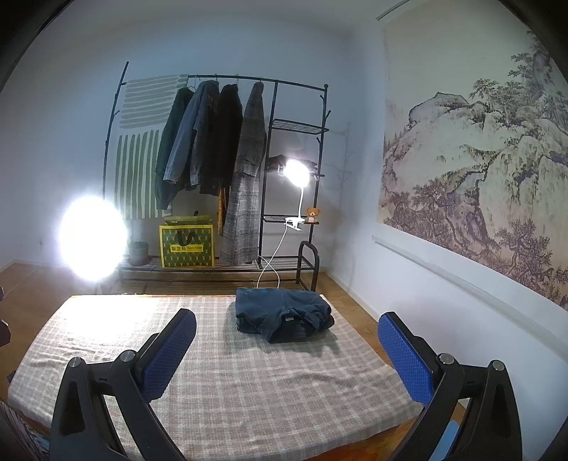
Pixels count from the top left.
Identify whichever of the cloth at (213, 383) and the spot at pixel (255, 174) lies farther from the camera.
spot at pixel (255, 174)

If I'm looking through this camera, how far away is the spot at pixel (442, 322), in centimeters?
79.2

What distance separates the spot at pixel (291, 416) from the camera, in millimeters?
367

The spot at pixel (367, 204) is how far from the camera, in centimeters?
142.2

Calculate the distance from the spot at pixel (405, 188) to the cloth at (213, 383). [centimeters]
121.3

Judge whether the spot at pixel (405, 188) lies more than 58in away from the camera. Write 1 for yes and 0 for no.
0

